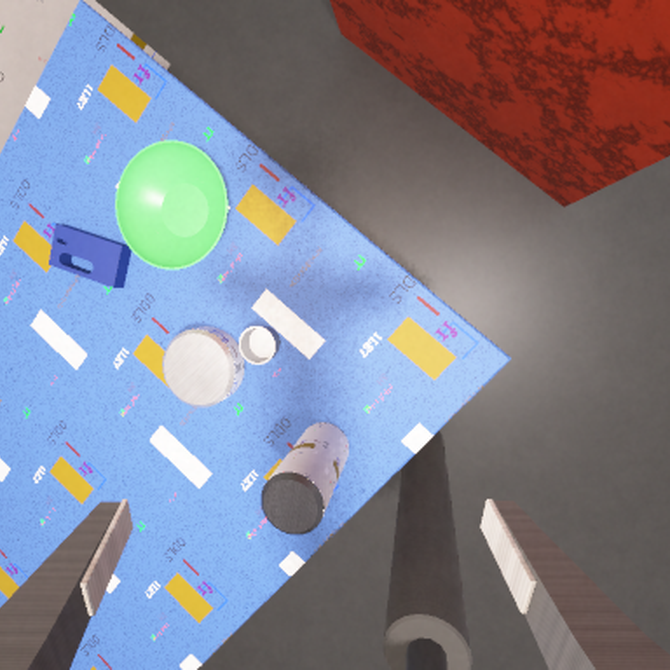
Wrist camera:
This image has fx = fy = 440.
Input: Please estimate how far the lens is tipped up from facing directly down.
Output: 13 deg
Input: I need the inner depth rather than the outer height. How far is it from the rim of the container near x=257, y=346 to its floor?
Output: 2.1 cm
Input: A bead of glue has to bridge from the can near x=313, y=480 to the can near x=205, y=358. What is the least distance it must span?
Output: 8.8 cm
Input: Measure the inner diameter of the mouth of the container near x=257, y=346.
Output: 3.6 cm
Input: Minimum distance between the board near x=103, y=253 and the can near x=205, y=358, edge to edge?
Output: 9.6 cm
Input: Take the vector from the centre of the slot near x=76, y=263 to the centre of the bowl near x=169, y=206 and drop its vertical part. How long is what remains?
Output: 14.3 cm
